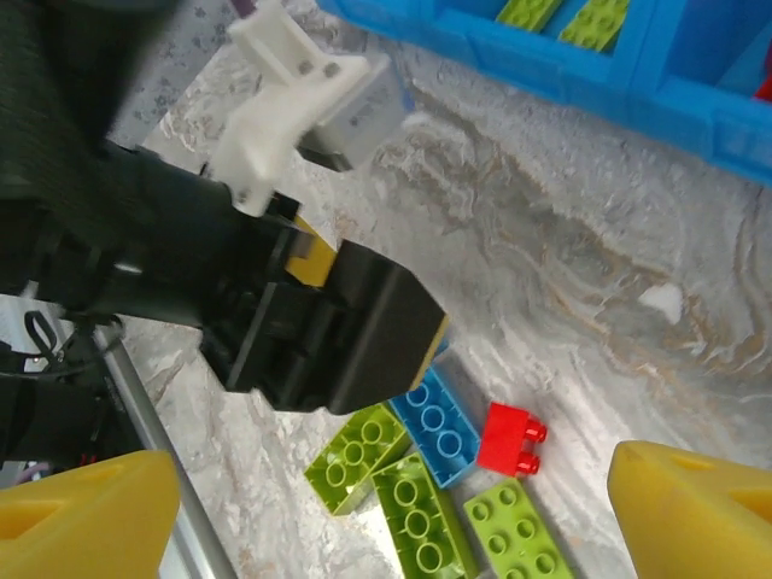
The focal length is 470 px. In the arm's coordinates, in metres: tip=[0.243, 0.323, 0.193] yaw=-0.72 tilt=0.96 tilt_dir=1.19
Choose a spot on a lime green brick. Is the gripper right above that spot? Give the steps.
Lime green brick: pixel (515, 539)
Going straight down, the gripper lands at: (545, 492)
Offset right in the picture: about -0.015 m
Offset up in the picture: about -0.021 m
Picture right, in the arm's axes = (cos(yaw), sin(yaw)) = (cos(-0.72), sin(-0.72)) = (0.752, -0.659)
Picture up, in the arm's axes = (-sin(yaw), cos(yaw)) = (0.659, 0.752)
Move = offset right * picture right + offset up * picture up = -0.015 * (0.752, -0.659) + (-0.021) * (0.659, 0.752) = (-0.025, -0.006) m
New position = tip + move = (0.243, 0.323) + (-0.025, -0.006) = (0.218, 0.317) m
Length of the move = sqrt((-0.025)^2 + (-0.006)^2) = 0.026 m
Lined up (within 0.02 m)? 0.026 >= 0.02, so no
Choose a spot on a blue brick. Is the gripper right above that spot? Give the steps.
Blue brick: pixel (436, 421)
Going straight down, the gripper lands at: (545, 492)
Offset right in the picture: about -0.049 m
Offset up in the picture: about 0.037 m
Picture right, in the arm's axes = (cos(yaw), sin(yaw)) = (cos(-0.72), sin(-0.72)) = (0.752, -0.659)
Picture up, in the arm's axes = (-sin(yaw), cos(yaw)) = (0.659, 0.752)
Move = offset right * picture right + offset up * picture up = -0.049 * (0.752, -0.659) + 0.037 * (0.659, 0.752) = (-0.012, 0.060) m
New position = tip + move = (0.243, 0.323) + (-0.012, 0.060) = (0.231, 0.383) m
Length of the move = sqrt((-0.012)^2 + 0.060^2) = 0.061 m
Lined up (within 0.02 m)? 0.061 >= 0.02, so no
